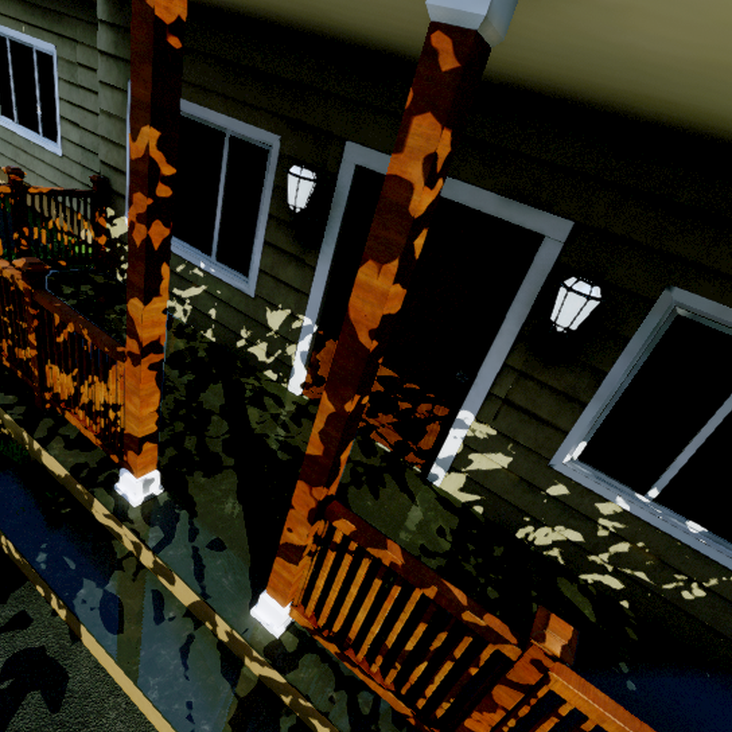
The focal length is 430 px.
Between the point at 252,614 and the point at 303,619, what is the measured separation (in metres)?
0.31

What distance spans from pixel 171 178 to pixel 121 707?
8.36ft

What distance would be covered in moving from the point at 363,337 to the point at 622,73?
1447 mm

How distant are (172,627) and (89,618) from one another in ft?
1.38

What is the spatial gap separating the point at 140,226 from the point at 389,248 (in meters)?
1.25

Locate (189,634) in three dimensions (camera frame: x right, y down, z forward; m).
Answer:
(-0.96, 1.46, 2.26)

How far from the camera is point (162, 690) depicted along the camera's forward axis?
201 centimetres

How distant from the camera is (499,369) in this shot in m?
3.14

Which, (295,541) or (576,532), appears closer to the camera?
(295,541)

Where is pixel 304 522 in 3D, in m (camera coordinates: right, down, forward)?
(-0.27, 0.70, 1.88)

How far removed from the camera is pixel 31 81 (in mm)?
6806

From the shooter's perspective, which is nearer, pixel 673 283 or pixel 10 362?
pixel 673 283

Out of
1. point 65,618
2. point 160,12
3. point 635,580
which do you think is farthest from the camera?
point 635,580

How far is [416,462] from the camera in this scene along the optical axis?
12.4ft

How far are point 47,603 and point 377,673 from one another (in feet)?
6.25

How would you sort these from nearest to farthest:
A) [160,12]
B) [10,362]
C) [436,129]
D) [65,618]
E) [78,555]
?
[436,129] → [160,12] → [65,618] → [78,555] → [10,362]

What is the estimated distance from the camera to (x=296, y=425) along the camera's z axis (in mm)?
3809

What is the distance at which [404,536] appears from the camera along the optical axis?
9.98ft

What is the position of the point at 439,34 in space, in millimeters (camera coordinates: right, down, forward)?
(185, -827, 1129)

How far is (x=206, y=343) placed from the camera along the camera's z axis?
4.59m

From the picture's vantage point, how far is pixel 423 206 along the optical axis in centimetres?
129

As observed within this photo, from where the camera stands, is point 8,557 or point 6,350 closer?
point 8,557

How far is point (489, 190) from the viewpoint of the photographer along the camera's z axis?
2.89 meters
